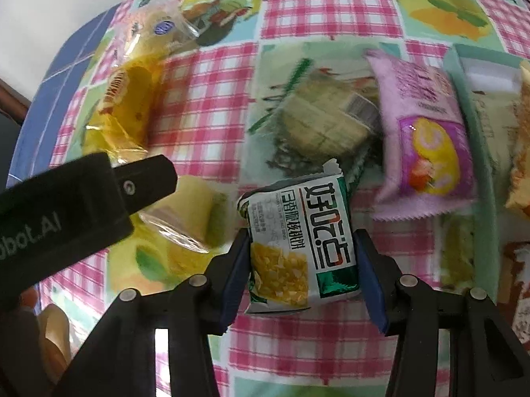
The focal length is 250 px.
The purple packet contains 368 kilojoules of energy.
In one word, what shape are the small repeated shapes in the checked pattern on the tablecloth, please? Square
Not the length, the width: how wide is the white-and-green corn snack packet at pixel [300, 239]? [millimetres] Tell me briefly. Approximately 46 millimeters.
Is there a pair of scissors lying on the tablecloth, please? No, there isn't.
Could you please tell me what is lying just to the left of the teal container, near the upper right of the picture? It is a purple snack packet with a yellow and red design.
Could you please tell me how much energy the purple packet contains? The purple packet contains 368 kilojoules of energy.
